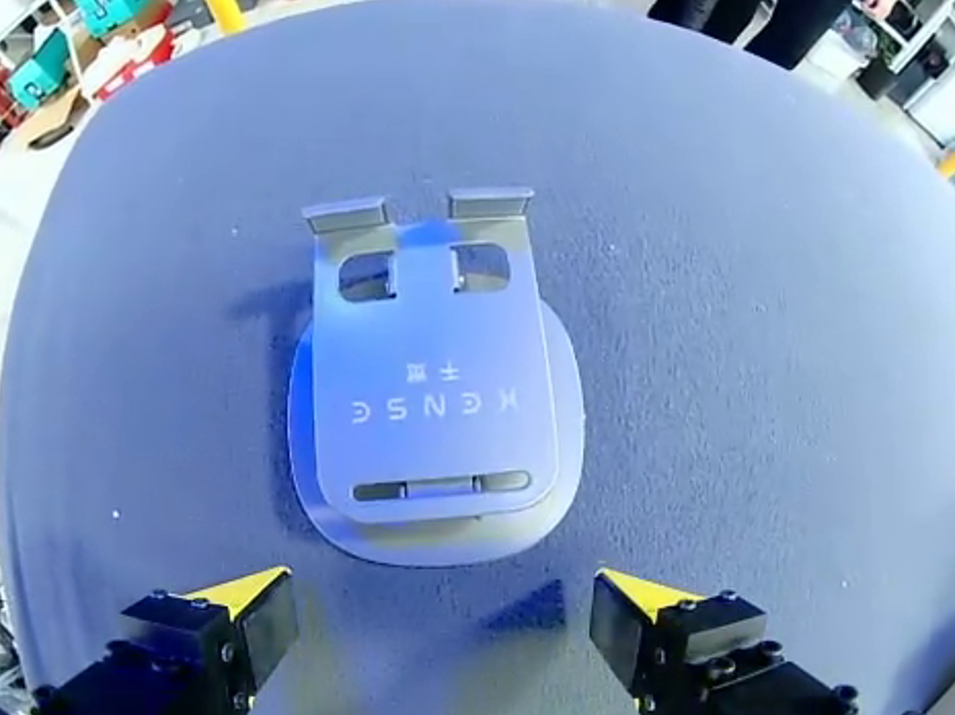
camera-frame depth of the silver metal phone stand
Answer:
The silver metal phone stand sits 4.0 in from the camera.
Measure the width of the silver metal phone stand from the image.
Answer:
Width-wise, the silver metal phone stand comes in at 3.3 in.
